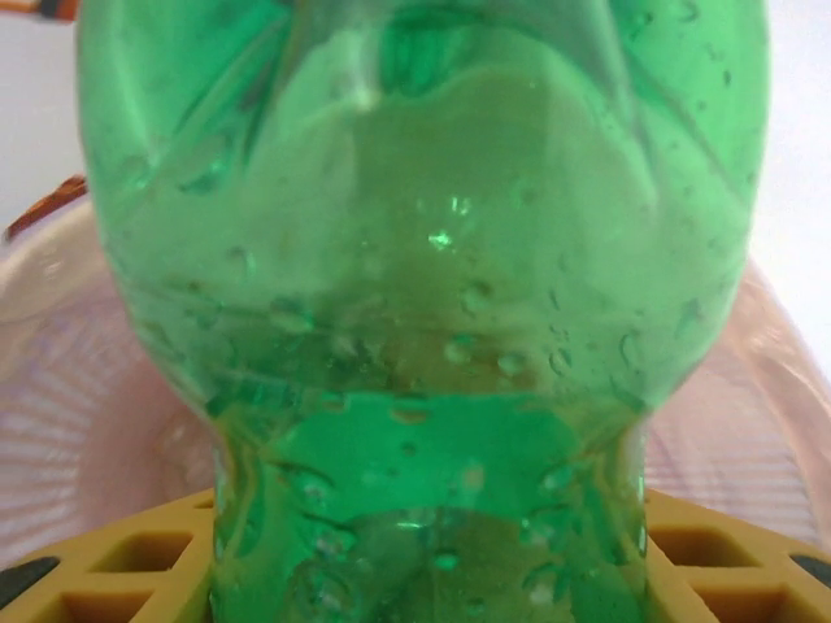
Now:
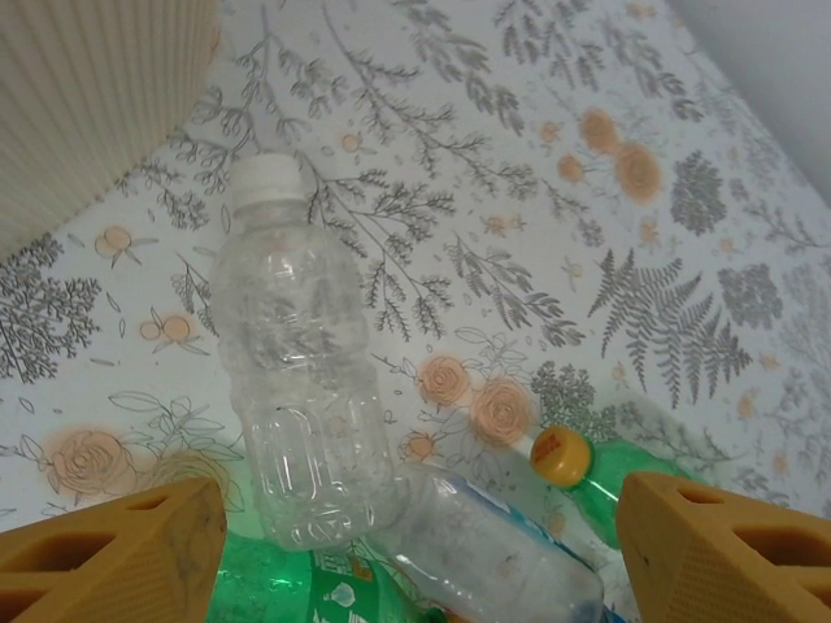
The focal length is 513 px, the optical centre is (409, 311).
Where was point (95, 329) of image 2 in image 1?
out of view
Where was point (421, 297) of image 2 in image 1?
out of view
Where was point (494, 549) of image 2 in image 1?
out of view
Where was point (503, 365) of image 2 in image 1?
out of view
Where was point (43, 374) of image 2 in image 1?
out of view
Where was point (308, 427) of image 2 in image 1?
out of view
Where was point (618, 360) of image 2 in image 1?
out of view
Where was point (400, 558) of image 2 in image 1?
out of view
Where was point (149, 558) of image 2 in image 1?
on the gripper
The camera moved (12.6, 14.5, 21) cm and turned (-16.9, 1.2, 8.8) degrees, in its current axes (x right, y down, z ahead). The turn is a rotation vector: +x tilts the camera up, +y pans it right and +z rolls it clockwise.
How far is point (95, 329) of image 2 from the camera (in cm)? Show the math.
Match in image 1: out of view, so can't triangulate
Depth ≈ 22.4 cm
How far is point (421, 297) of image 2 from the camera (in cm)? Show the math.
Match in image 1: out of view, so can't triangulate
Depth ≈ 28.4 cm
